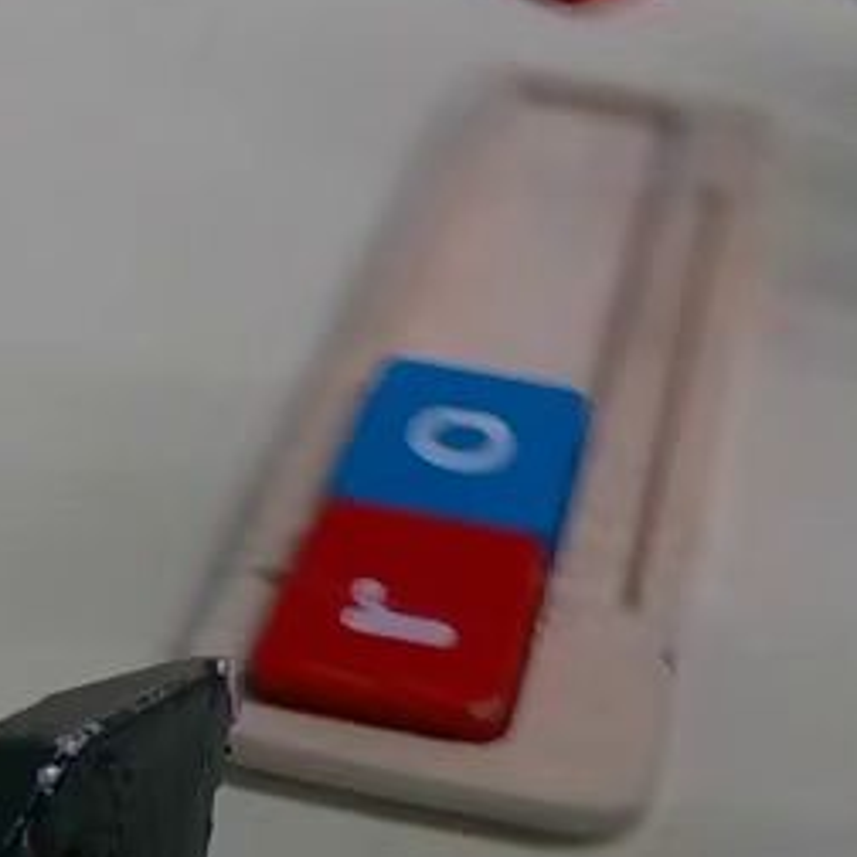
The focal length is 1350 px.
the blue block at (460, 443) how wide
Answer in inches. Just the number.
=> 1.2
